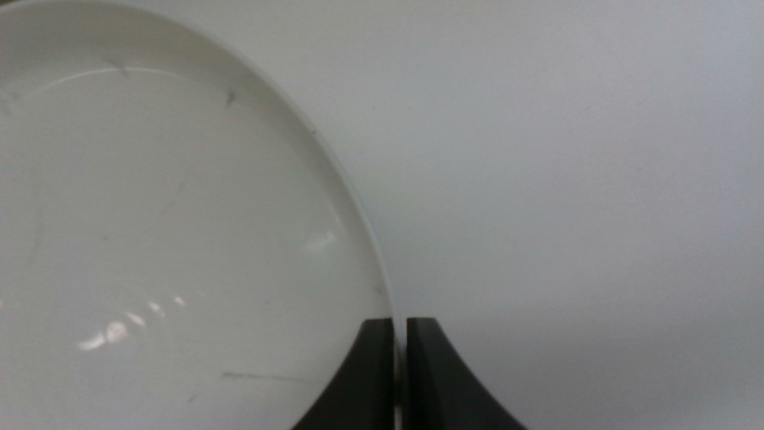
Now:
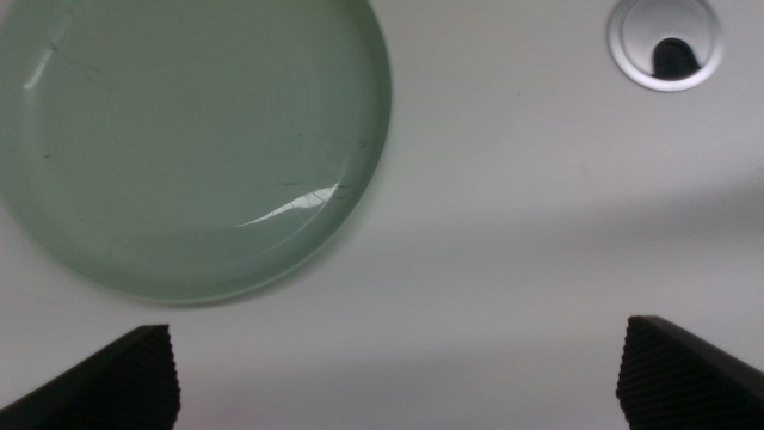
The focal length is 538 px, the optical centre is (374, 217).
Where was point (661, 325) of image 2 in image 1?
on the gripper
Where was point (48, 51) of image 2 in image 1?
out of view
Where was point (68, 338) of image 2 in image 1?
out of view
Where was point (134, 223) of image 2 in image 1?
out of view
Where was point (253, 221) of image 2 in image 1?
out of view
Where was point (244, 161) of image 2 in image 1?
out of view
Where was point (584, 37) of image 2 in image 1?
out of view
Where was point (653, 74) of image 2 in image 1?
out of view
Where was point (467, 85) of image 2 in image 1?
out of view
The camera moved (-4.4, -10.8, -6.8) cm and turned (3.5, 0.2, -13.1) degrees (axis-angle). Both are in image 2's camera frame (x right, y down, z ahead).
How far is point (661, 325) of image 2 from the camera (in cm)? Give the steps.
Match in image 1: it moves with the camera, so can't triangulate
Estimated depth ≈ 10.7 cm
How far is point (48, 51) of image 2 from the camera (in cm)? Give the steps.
Match in image 1: out of view, so can't triangulate
Estimated depth ≈ 26.9 cm
